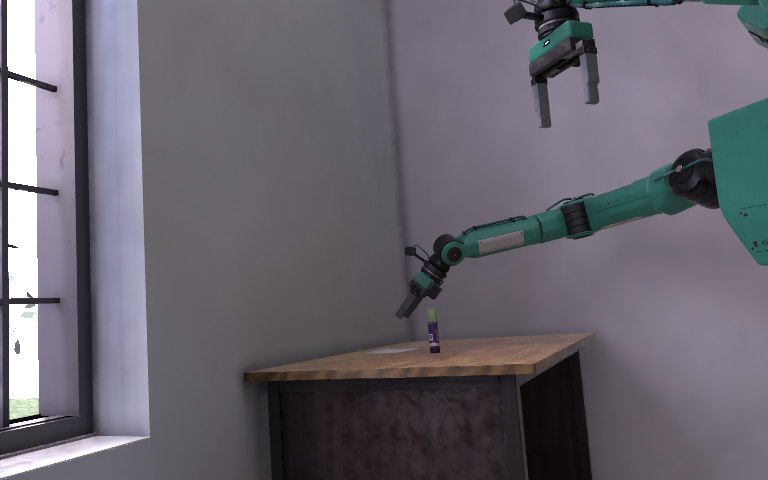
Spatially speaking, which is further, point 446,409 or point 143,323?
point 446,409

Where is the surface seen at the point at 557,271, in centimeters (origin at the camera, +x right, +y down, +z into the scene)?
(54.0, 9.8, 197.7)

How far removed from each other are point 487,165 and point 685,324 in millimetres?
766

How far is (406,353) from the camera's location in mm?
1556

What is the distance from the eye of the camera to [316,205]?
1.683 meters

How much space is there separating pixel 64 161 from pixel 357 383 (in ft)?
2.270

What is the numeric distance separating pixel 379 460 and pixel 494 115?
4.148 feet

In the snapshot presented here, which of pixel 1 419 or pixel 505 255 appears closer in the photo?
pixel 1 419

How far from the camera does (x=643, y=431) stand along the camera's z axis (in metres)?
1.842

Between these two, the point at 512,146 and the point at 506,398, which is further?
the point at 512,146

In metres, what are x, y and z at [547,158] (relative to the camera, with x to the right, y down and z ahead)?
(0.518, -0.258, 2.015)

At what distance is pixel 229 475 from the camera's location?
1.252m

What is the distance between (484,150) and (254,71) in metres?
0.890

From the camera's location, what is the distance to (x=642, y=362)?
185.7 cm

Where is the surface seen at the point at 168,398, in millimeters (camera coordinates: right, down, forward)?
(-382, 281, 1128)

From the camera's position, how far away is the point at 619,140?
192.9cm

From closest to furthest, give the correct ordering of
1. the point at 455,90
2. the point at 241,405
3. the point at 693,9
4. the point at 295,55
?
the point at 241,405 → the point at 295,55 → the point at 693,9 → the point at 455,90

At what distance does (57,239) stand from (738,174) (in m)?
1.278

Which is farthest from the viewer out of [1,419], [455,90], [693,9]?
[455,90]

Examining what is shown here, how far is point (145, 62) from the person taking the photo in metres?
1.170

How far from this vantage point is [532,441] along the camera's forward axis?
1879 mm

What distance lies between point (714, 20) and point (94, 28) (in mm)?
1654

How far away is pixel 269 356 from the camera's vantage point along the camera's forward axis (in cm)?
141.7
